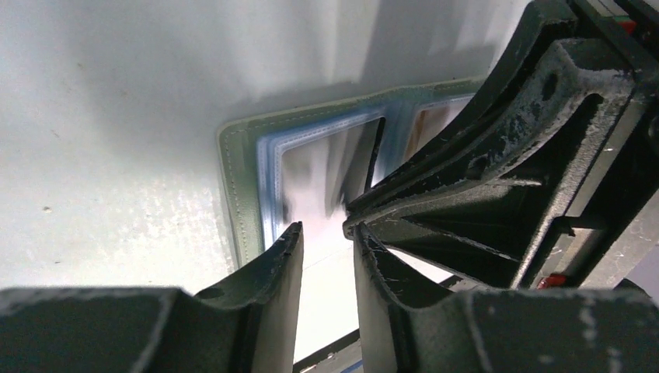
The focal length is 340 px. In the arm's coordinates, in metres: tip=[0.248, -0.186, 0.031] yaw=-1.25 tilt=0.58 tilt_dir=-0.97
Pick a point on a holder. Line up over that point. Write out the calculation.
Holder: pixel (233, 186)
Where the gripper would land: (303, 199)
Error right in the image ≈ -0.030 m
Error up in the image ≈ 0.023 m
Image right, in the arm's axes = (cos(yaw), sin(yaw)) = (cos(-1.25), sin(-1.25)) = (0.315, -0.949)
Image up, in the arm's axes = (-sin(yaw), cos(yaw)) = (0.949, 0.315)
Move = error right × image right + error up × image up = -0.030 × (0.315, -0.949) + 0.023 × (0.949, 0.315) = (0.012, 0.036) m
Goal = tip + move = (0.248, -0.186) + (0.012, 0.036) = (0.260, -0.150) m
Length of the move = √(0.012² + 0.036²) = 0.038 m
Lined up to begin with (within 0.02 m)? 0.038 ≥ 0.02, so no
